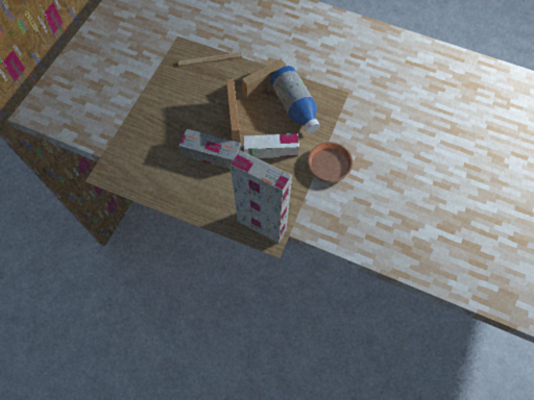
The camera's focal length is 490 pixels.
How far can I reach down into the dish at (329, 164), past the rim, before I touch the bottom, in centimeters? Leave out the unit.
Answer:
1.5
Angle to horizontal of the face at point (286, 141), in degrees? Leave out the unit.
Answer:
0
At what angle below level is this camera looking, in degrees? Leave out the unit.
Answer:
65
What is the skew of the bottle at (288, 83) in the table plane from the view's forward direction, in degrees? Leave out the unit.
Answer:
25
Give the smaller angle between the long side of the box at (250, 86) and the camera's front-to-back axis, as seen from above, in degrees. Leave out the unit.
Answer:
56
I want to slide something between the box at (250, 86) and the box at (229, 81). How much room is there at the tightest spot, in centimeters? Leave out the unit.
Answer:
2.4
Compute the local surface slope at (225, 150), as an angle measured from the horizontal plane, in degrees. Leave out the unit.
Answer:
0
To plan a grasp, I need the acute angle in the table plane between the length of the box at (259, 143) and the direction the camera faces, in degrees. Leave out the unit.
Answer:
87
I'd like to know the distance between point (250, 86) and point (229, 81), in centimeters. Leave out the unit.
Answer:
6.1
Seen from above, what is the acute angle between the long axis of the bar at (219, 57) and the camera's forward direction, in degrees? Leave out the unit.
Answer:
79
